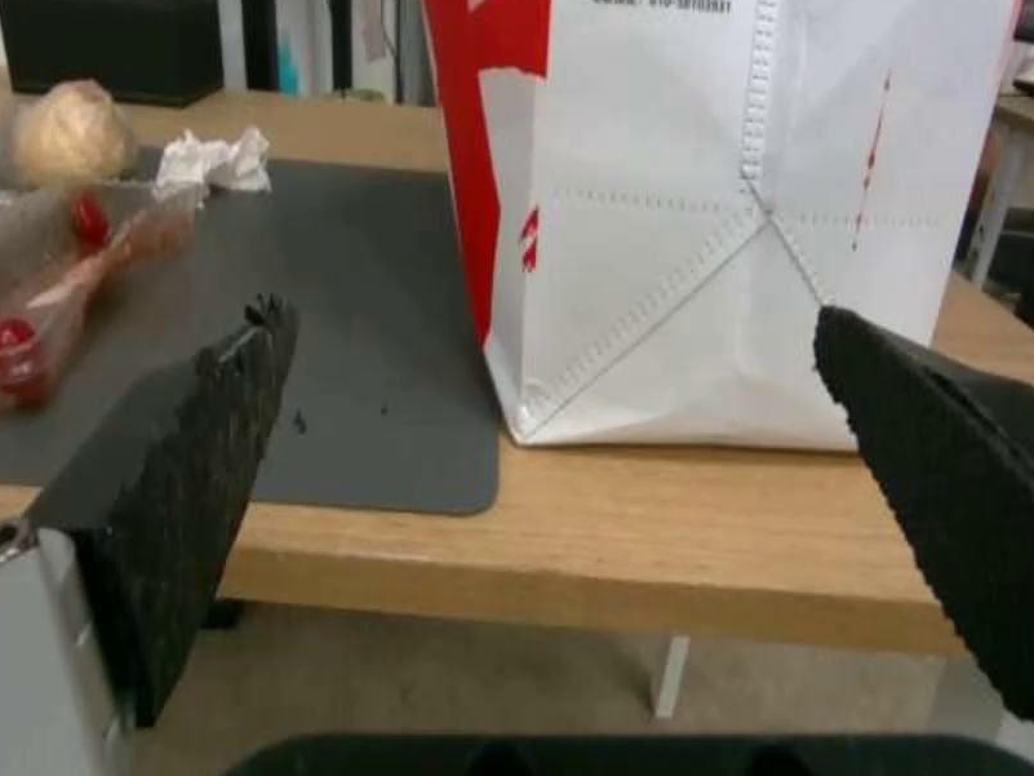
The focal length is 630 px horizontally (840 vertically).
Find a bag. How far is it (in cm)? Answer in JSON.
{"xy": [736, 143], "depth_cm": 26.9}
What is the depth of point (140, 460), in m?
0.090
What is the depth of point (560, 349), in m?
0.300
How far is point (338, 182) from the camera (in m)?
0.585
